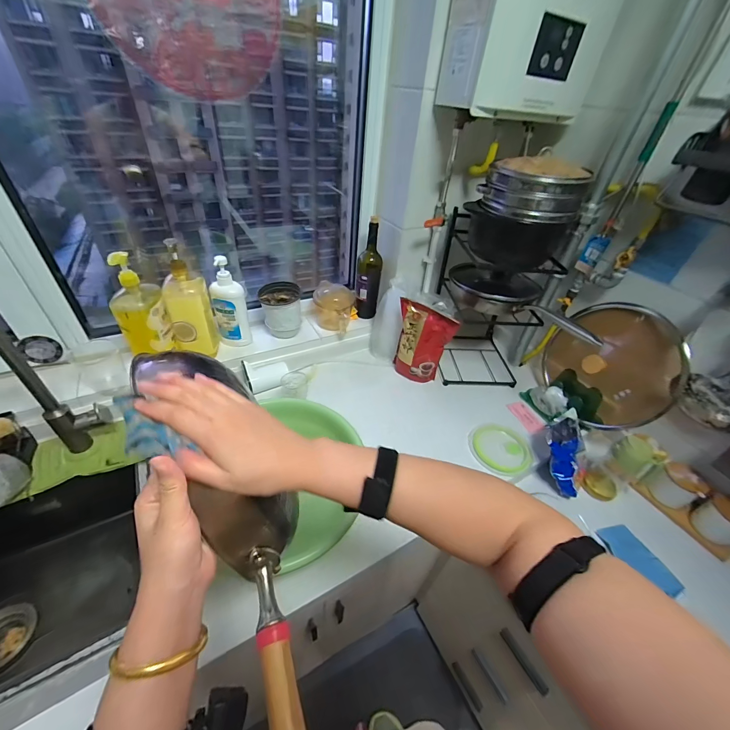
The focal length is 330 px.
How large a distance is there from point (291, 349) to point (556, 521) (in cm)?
84.6

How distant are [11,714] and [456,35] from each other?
129.5 centimetres

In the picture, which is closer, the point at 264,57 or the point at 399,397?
the point at 264,57

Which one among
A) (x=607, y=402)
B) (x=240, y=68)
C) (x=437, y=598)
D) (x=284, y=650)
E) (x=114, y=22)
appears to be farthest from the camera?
(x=437, y=598)

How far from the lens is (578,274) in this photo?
86.7 cm

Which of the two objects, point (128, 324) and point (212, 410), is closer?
point (212, 410)

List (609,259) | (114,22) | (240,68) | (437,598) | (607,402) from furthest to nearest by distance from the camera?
1. (437,598)
2. (607,402)
3. (609,259)
4. (240,68)
5. (114,22)

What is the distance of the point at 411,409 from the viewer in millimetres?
1026

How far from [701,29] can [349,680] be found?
69.82 inches

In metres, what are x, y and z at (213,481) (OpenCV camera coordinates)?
(-0.134, 0.103, 0.288)

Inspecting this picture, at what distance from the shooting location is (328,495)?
303 millimetres

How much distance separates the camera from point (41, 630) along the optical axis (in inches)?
26.26

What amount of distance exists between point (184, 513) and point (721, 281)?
994 millimetres

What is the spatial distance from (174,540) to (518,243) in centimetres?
86.6

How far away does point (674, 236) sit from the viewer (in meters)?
0.689

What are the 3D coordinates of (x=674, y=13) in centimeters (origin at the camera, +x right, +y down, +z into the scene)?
(55.5, -63.1, 58.4)

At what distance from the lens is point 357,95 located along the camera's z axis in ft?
2.730

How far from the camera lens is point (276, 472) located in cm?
30.4

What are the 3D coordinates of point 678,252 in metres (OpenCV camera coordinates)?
(0.666, -0.238, 0.691)

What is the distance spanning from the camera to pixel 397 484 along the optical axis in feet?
1.053

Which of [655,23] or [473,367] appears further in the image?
[473,367]

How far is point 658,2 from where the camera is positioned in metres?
0.622

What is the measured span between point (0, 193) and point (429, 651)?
164.7 centimetres
